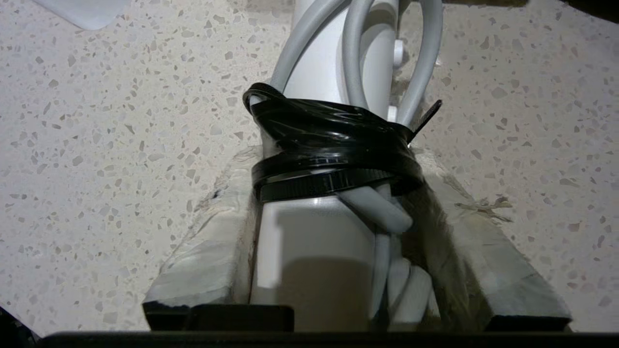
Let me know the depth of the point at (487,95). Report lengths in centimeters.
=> 13.2 centimeters, roughly.
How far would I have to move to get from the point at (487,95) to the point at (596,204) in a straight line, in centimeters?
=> About 6.1 centimeters apart.
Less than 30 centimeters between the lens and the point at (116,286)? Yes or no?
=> yes
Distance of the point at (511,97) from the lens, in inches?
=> The depth is 5.1 inches.
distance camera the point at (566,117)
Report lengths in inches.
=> 5.0 inches, roughly.
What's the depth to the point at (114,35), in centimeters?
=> 15.0 centimeters.
